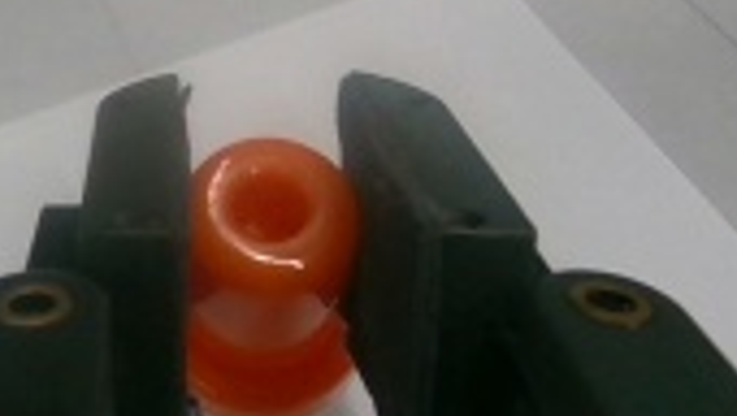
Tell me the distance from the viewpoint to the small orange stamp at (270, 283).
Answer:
~3.3 inches.
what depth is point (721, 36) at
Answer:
~6.7 inches.
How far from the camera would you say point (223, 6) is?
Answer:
~6.6 inches.
